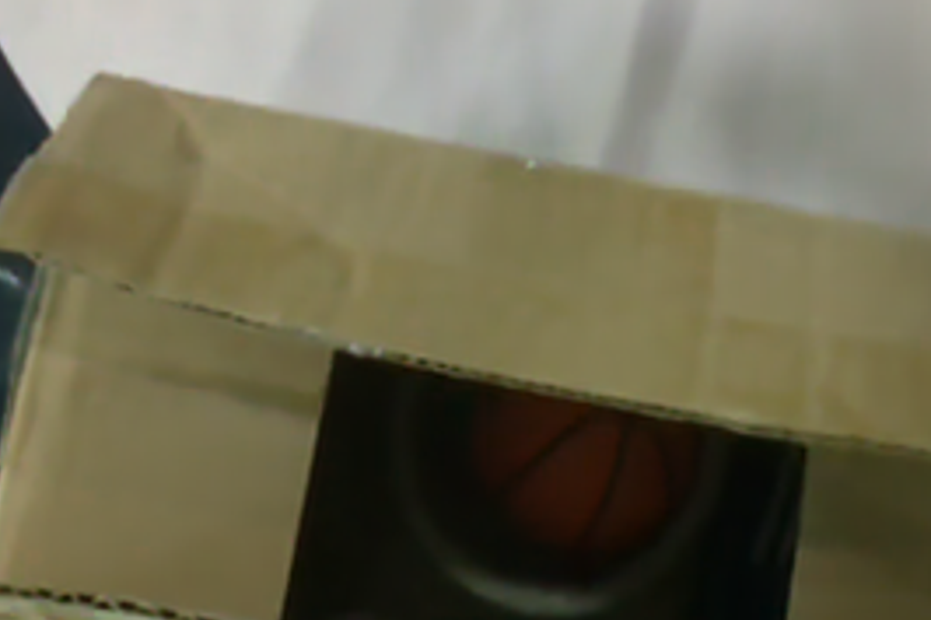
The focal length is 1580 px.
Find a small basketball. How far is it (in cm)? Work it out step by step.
Location: (579, 464)
Edges: (472, 460), (685, 504)
Apparent span = √((685 - 472)² + (504 - 460)²) = 217 px
Actual span ≈ 5.3 cm
Distance from the camera = focal length · actual span / apparent span = 1580 · 5.3 / 217 = 38.6 cm
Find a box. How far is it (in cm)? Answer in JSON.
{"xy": [292, 257], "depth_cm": 28.4}
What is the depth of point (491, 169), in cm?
30.4
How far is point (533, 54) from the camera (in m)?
0.443
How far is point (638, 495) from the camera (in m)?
0.379
